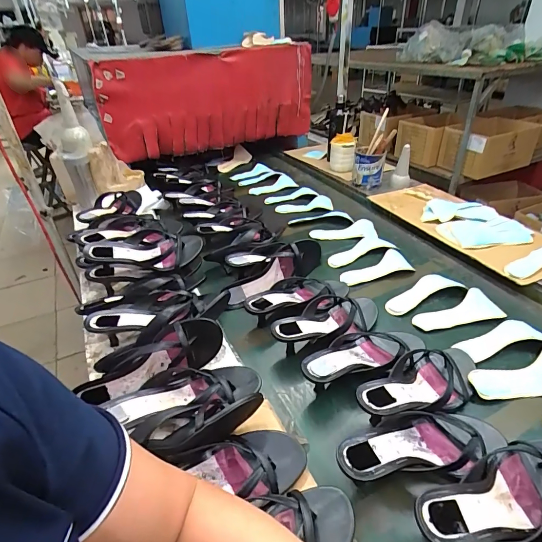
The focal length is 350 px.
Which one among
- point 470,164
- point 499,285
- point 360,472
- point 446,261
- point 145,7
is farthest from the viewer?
point 470,164

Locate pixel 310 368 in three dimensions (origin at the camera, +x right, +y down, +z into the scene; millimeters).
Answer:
(60, 148, 539)

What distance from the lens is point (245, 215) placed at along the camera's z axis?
1049 millimetres

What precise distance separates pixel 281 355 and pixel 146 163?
1.010m

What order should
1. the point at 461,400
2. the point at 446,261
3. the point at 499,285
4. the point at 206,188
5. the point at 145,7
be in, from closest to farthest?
the point at 461,400, the point at 499,285, the point at 446,261, the point at 206,188, the point at 145,7

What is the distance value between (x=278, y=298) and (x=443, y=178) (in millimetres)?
2108

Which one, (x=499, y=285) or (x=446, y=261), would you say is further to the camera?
(x=446, y=261)

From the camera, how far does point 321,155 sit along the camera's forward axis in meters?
1.539

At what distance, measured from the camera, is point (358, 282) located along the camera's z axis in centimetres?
81.4

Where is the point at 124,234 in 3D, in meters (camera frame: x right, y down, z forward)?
(-0.336, -0.084, 0.810)

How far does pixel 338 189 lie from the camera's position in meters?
1.300

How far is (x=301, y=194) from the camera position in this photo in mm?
1235

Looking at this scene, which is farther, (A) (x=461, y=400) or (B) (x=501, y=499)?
(A) (x=461, y=400)

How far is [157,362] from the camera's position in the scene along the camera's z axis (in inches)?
21.95

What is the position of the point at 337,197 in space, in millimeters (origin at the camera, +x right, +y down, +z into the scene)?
(233, -261, 1251)

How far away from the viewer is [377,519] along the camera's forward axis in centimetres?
43.0

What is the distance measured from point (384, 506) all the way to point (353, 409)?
13.4 centimetres

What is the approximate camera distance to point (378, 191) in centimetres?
123.5

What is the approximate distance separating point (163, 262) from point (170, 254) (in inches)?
1.00

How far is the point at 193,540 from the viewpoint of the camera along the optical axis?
0.273 m

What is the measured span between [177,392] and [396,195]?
0.935 m

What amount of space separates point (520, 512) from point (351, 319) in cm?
33.9

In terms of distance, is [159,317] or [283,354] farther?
[283,354]
